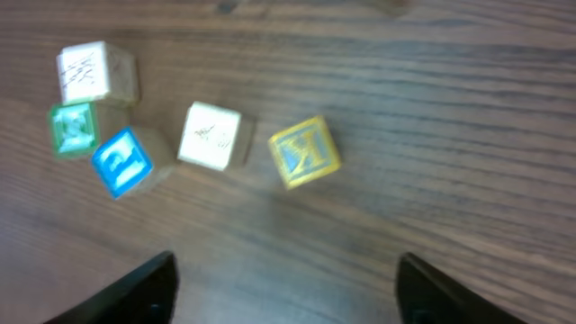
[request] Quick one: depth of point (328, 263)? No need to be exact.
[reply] 18 centimetres.
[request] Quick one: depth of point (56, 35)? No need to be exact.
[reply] 21 centimetres.
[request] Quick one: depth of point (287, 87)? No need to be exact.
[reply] 18 centimetres.
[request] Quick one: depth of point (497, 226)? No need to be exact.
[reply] 17 centimetres.
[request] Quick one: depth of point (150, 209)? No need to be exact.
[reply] 20 centimetres.
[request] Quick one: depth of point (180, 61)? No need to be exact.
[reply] 19 centimetres.
